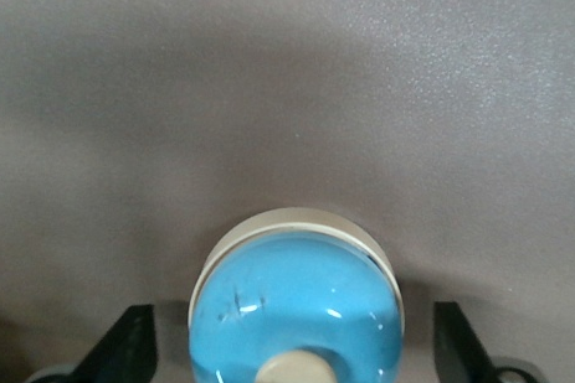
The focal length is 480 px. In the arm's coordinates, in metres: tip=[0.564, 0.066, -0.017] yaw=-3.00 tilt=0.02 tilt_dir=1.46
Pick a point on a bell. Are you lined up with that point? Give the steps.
Bell: at (296, 335)
Where the gripper would land: (293, 312)
Gap right in the image ~ 0.004 m
Gap up in the image ~ 0.019 m (measured parallel to the ground, though from here the point appears below the landing spot)
Image right, in the arm's axes = (cos(yaw), sin(yaw)) = (cos(-3.00), sin(-3.00)) = (-0.990, -0.141)
Image up, in the arm's axes = (-sin(yaw), cos(yaw)) = (0.141, -0.990)
Move = gap right * image right + gap up * image up = 0.004 * (-0.990, -0.141) + 0.019 * (0.141, -0.990) = (-0.001, -0.019) m
Target = tip + move = (0.564, 0.066) + (-0.001, -0.019) = (0.563, 0.047) m
Distance to move = sqrt((-0.001)**2 + (-0.019)**2) = 0.019 m
Lined up (within 0.02 m)? 0.019 < 0.02, so yes
